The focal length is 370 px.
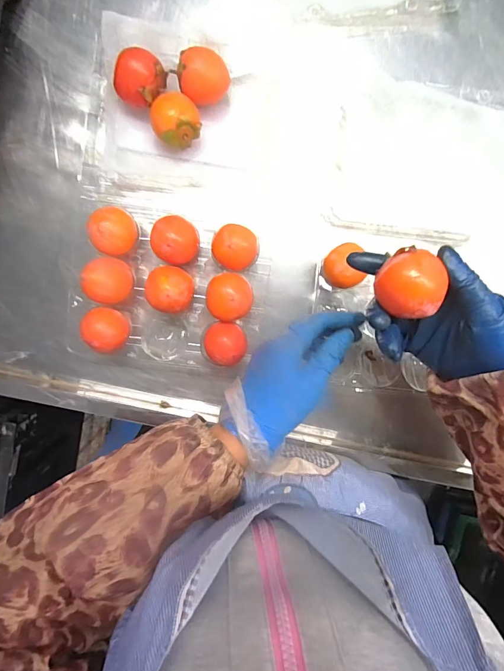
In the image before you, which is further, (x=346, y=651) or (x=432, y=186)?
(x=432, y=186)

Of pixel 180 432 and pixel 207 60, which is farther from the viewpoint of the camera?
pixel 207 60

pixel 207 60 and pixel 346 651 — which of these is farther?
pixel 207 60

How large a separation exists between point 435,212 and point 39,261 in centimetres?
43.0

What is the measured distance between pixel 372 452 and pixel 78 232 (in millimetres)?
406

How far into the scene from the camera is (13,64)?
36.9 centimetres

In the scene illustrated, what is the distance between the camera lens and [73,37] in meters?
0.37

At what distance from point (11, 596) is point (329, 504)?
23.2cm

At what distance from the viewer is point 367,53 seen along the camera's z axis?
1.241ft

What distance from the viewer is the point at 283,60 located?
38.0 centimetres

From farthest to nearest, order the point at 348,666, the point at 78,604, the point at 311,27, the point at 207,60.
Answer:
1. the point at 311,27
2. the point at 207,60
3. the point at 78,604
4. the point at 348,666

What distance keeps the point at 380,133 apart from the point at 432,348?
239mm

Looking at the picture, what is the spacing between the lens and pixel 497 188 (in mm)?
393

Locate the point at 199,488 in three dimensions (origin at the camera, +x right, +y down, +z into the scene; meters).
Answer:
(-0.035, 0.104, 0.255)

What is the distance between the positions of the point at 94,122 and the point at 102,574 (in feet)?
1.26

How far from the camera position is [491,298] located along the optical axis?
0.800ft

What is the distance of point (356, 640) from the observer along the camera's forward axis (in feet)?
0.57

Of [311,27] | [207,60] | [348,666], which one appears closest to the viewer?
[348,666]

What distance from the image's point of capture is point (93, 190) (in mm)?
374

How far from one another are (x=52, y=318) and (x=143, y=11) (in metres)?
0.32

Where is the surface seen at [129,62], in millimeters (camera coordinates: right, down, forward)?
(-108, -242, 330)

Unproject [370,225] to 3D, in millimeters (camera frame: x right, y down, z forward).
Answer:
(128, -119, 402)

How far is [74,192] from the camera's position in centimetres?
38.6
